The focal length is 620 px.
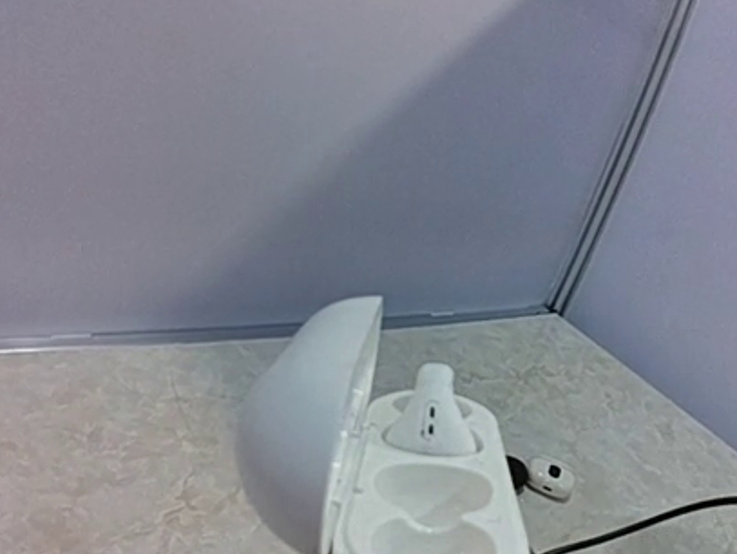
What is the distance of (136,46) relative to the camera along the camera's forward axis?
0.490 m

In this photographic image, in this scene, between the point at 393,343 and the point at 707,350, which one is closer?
the point at 393,343

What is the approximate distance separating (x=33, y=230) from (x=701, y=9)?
3.261 ft

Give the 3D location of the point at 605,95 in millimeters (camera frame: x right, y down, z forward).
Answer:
(366, -282, 877)

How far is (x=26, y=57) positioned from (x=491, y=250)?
0.683 m

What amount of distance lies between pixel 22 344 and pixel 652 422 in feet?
2.536

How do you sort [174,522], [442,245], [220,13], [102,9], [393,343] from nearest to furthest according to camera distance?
[174,522] → [102,9] → [220,13] → [393,343] → [442,245]

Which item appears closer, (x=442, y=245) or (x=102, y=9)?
(x=102, y=9)

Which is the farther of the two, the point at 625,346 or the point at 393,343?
the point at 625,346

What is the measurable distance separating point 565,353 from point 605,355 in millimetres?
88

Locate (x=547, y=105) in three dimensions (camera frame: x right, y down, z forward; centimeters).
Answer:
(25.0, -24.0, 81.6)

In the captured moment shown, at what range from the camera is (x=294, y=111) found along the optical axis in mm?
612

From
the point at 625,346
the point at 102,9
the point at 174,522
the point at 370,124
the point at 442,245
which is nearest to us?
the point at 174,522

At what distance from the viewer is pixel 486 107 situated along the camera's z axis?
2.471 feet

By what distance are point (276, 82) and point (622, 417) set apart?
59.9 cm

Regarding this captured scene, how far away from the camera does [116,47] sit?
0.482 meters

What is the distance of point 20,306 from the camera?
0.550 m

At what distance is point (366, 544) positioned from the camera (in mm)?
66

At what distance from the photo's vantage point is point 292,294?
2.425 ft

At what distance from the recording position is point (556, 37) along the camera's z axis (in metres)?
0.757

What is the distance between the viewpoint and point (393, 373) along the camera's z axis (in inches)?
27.75

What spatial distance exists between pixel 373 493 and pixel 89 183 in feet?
1.762

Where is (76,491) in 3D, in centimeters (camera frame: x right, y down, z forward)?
(-22.4, 16.4, 41.7)
